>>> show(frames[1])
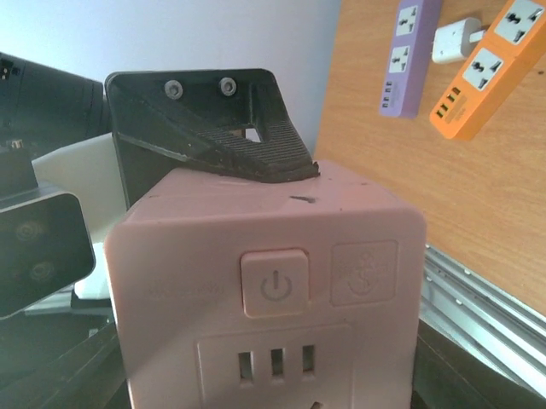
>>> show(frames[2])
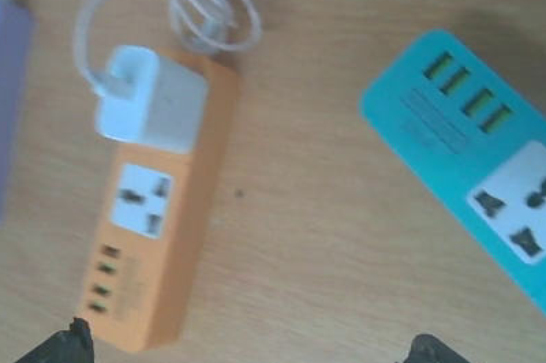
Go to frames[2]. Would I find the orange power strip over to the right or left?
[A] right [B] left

[B] left

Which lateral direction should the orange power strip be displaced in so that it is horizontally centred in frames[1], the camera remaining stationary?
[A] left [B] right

[A] left

